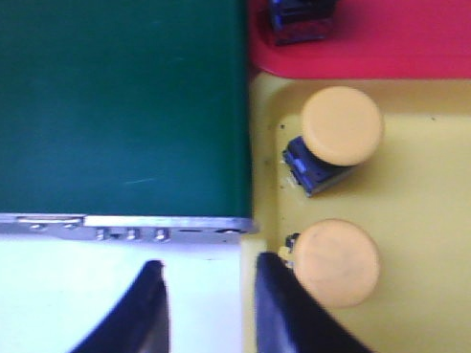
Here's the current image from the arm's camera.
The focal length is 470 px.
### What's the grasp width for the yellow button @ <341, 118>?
approx. 3.7 cm

